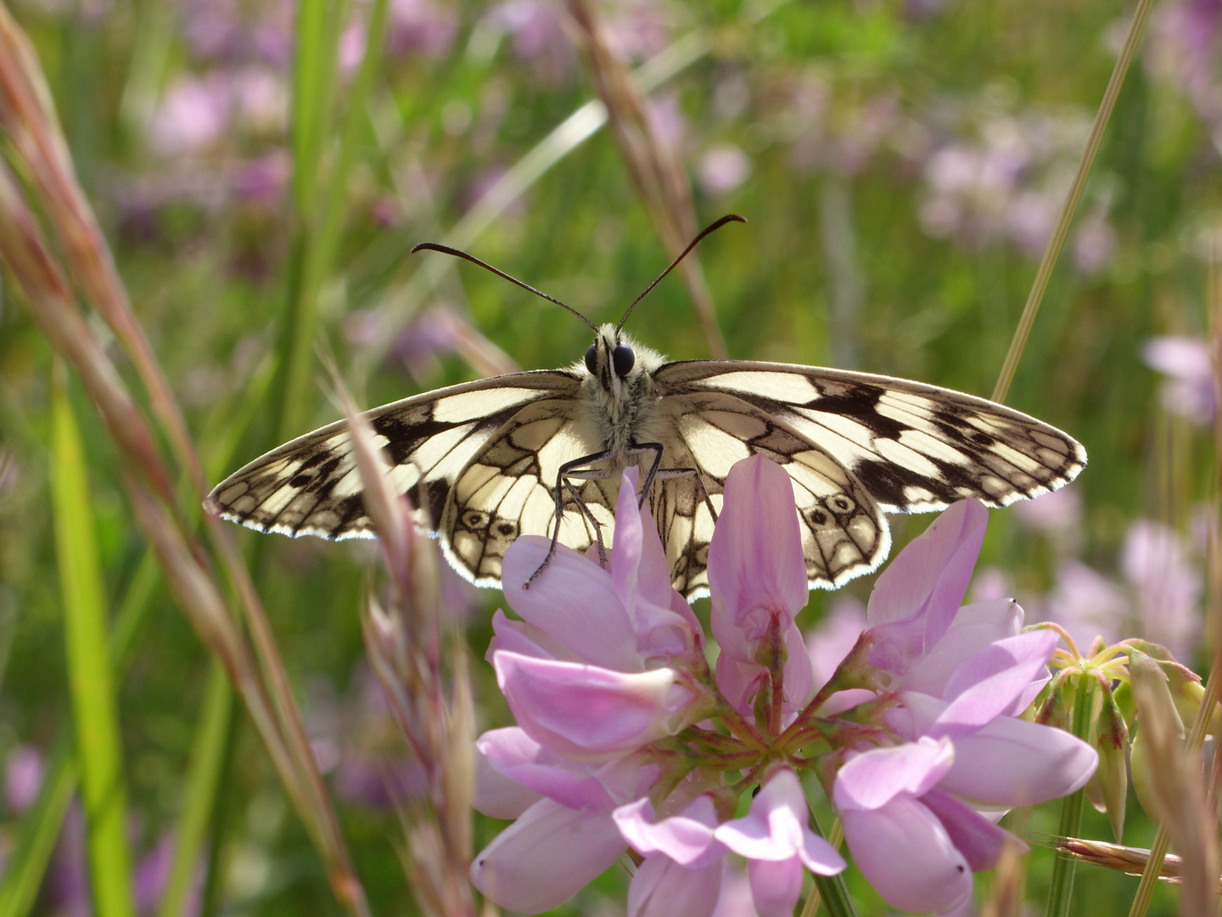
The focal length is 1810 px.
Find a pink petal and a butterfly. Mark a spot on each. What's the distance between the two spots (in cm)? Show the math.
Pink petal: at (591, 705), depth ≈ 8.8 cm
Butterfly: at (676, 447), depth ≈ 12.2 cm
Offset across the image ≈ 1.4 cm
Depth offset = 12.2 − 8.8 = 3.4 cm
Total distance = √(offset across the image² + depth offset²) = √(1.4² + 3.4²) = 3.7 cm
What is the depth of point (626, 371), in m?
0.119
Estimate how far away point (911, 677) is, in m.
0.094
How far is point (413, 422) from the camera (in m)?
0.115
